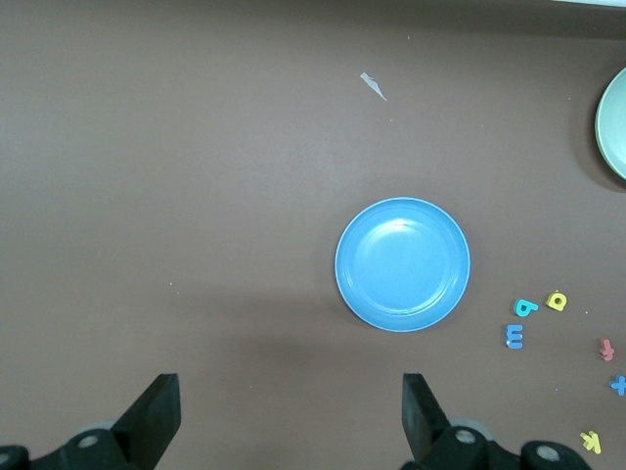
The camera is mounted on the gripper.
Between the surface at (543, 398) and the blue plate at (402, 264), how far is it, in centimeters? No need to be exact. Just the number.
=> 31
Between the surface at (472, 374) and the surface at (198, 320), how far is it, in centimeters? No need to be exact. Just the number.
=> 43
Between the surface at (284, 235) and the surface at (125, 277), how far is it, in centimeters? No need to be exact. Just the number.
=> 25
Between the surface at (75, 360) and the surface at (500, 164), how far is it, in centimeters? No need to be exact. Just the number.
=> 72
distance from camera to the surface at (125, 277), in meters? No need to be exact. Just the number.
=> 0.58
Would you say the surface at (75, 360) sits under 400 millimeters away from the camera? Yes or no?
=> no
